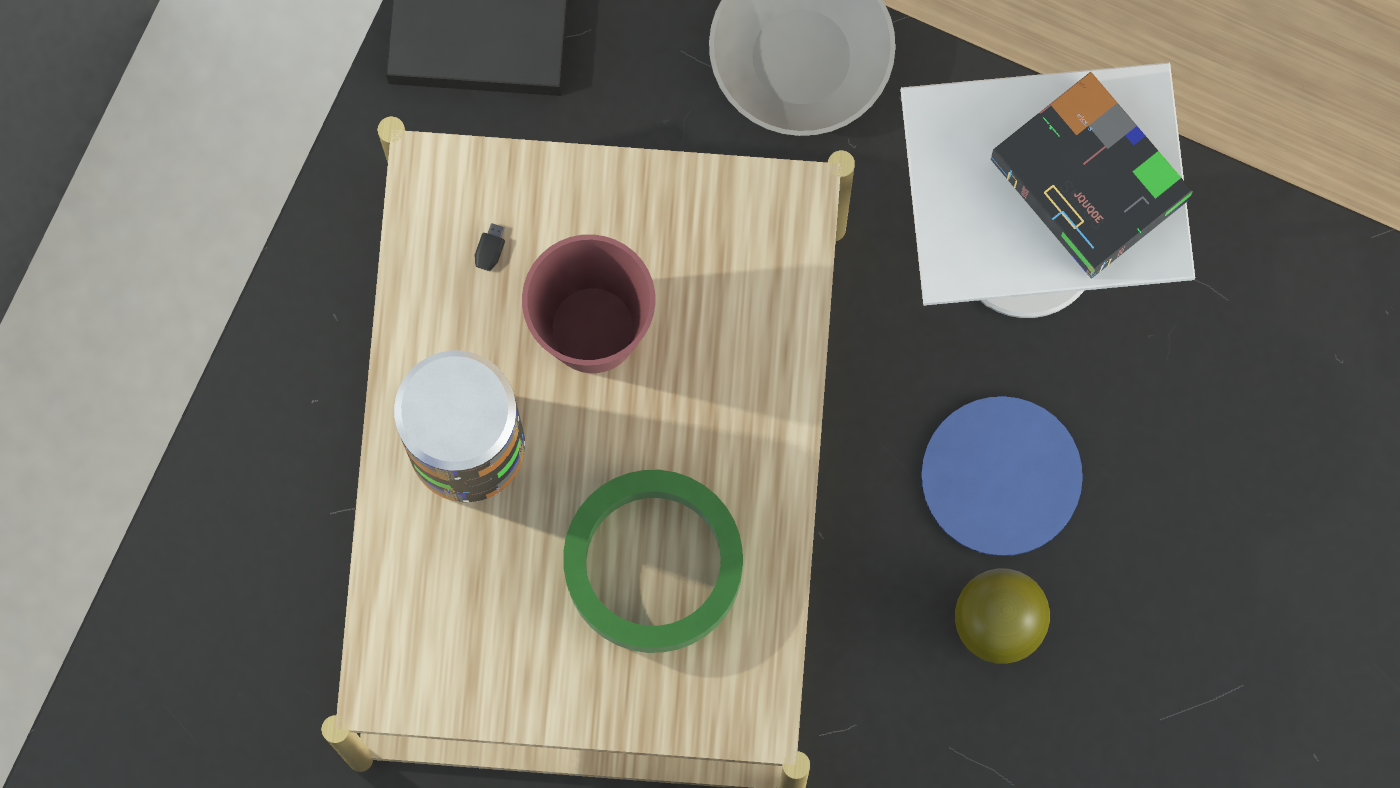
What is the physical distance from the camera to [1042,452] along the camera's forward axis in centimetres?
267.5

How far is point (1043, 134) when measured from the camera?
8.208 ft

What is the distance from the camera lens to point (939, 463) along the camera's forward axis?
267.4cm

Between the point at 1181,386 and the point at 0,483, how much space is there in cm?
126.9

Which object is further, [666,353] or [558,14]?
[558,14]

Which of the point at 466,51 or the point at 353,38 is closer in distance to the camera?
the point at 466,51

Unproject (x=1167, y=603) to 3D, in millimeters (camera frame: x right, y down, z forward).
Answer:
(282, 127, 2663)

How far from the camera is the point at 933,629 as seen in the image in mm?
2660

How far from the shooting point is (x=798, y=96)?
8.907 feet

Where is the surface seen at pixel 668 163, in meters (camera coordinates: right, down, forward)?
(-0.018, -0.132, 2.531)

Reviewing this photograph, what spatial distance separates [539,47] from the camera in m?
2.700

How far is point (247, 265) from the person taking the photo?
11.947 feet

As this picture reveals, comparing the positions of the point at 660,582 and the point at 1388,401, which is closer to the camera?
the point at 660,582

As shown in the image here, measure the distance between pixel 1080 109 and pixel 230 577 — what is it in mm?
593

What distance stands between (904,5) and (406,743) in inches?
40.73

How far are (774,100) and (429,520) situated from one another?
38.8 centimetres

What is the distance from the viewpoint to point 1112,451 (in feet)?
8.790
